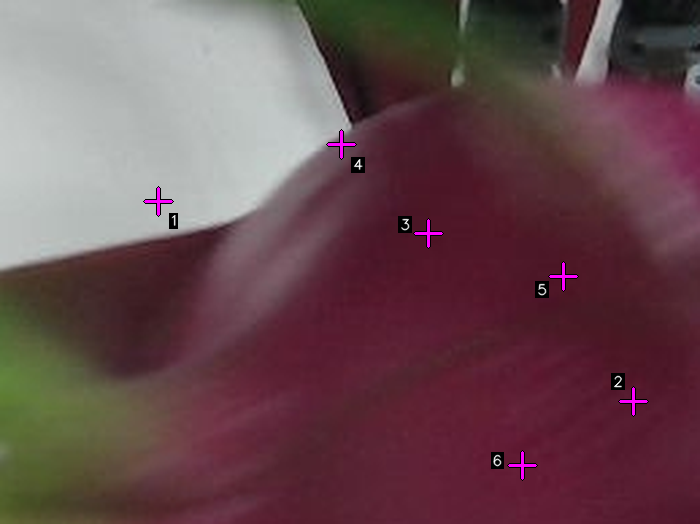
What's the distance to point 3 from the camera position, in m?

0.104 metres.

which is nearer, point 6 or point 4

Point 6.

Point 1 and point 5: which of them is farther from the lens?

Point 1.

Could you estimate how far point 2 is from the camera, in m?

0.096 metres.

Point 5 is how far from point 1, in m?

0.731 metres.

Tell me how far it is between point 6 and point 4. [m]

0.038 metres.

